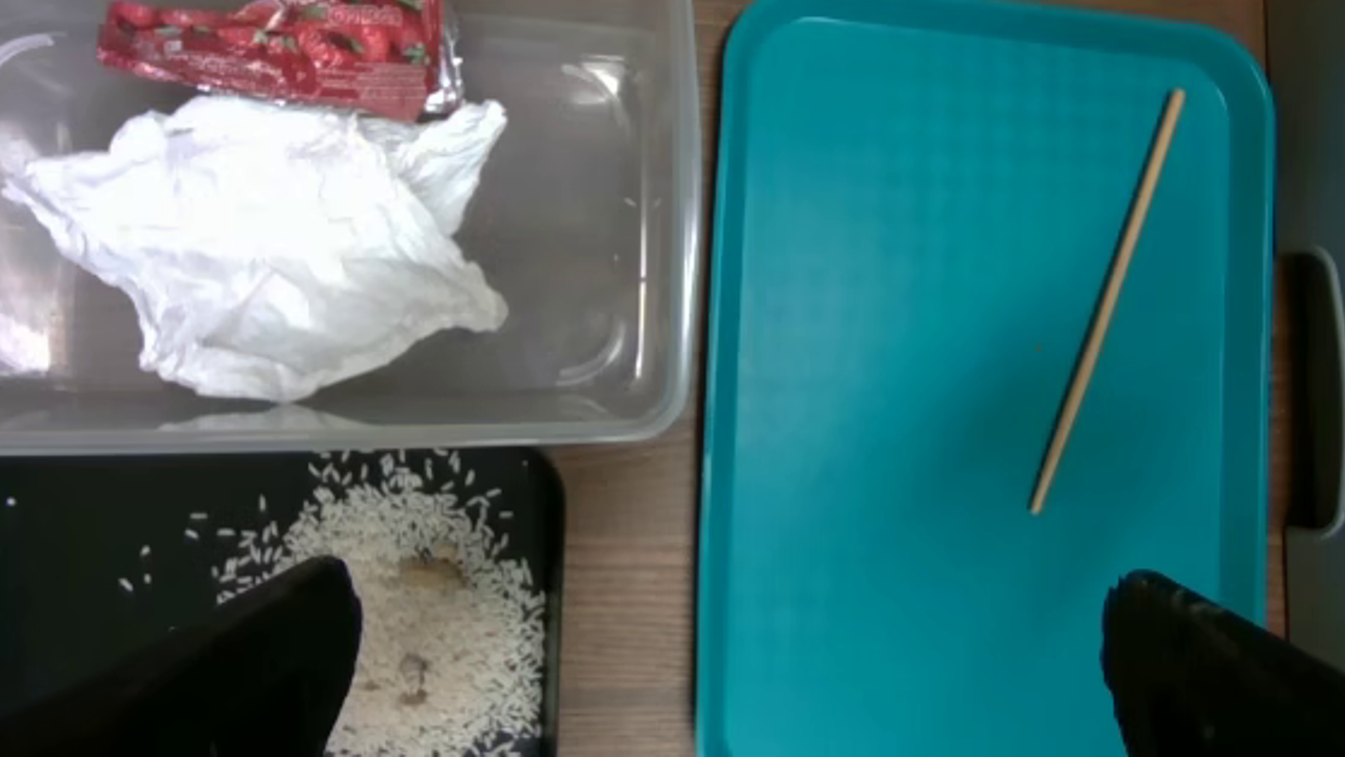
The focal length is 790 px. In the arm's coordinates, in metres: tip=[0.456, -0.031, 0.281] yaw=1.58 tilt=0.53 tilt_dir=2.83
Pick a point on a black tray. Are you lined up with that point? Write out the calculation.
Black tray: pixel (54, 620)
Spot straight below the gripper: (631, 438)
Offset right in the picture ≈ -0.241 m
Offset up in the picture ≈ -0.085 m
Picture right, in the arm's axes = (cos(yaw), sin(yaw)) = (cos(1.58), sin(1.58)) = (-0.009, 1.000)
Picture up, in the arm's axes = (-sin(yaw), cos(yaw)) = (-1.000, -0.009)
Move = offset right · picture right + offset up · picture up = -0.241 · (-0.009, 1.000) + (-0.085) · (-1.000, -0.009) = (0.087, -0.240) m
Goal = tip + move = (0.456, -0.031) + (0.087, -0.240) = (0.543, -0.271) m
Distance to move = √(0.087² + (-0.240)²) = 0.255 m
Lined up (within 0.02 m)? 0.255 ≥ 0.02, so no
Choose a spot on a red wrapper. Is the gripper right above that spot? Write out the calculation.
Red wrapper: pixel (338, 44)
Spot straight below the gripper: (631, 438)
Offset right in the picture ≈ -0.122 m
Offset up in the picture ≈ 0.158 m
Picture right, in the arm's axes = (cos(yaw), sin(yaw)) = (cos(1.58), sin(1.58)) = (-0.009, 1.000)
Picture up, in the arm's axes = (-sin(yaw), cos(yaw)) = (-1.000, -0.009)
Move = offset right · picture right + offset up · picture up = -0.122 · (-0.009, 1.000) + 0.158 · (-1.000, -0.009) = (-0.157, -0.123) m
Goal = tip + move = (0.456, -0.031) + (-0.157, -0.123) = (0.299, -0.154) m
Distance to move = √((-0.157)² + (-0.123)²) = 0.199 m
Lined up (within 0.02 m)? 0.199 ≥ 0.02, so no
